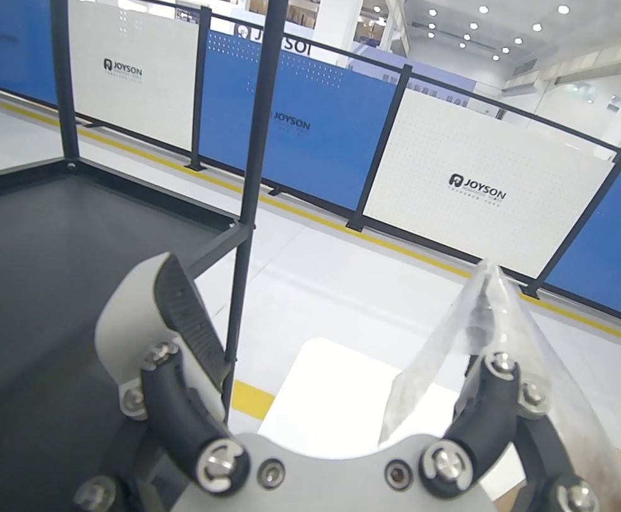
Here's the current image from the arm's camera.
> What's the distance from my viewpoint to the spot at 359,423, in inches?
14.4 inches.
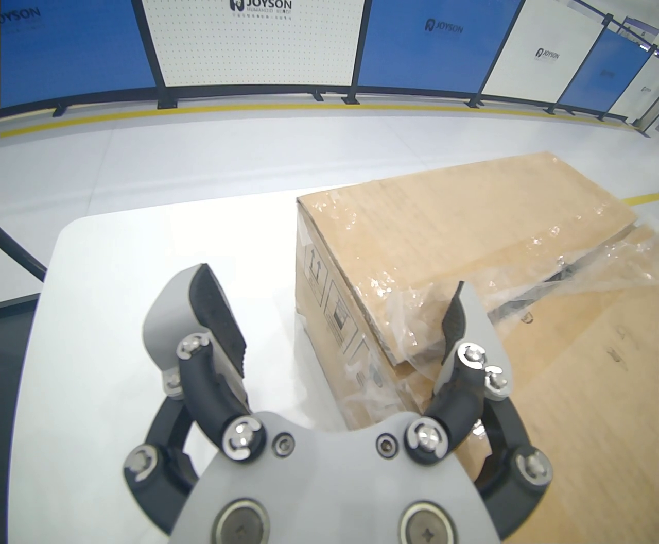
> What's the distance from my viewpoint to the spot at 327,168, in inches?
60.5 inches.
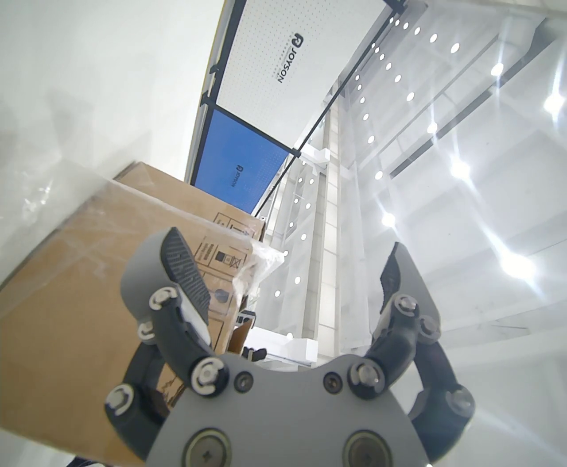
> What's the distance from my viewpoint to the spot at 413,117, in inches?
178.1 inches.
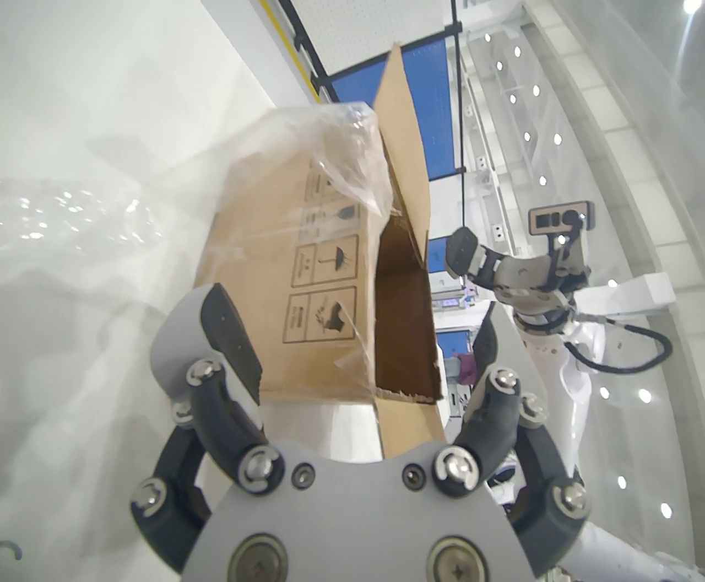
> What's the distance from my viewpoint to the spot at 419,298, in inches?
17.7 inches.
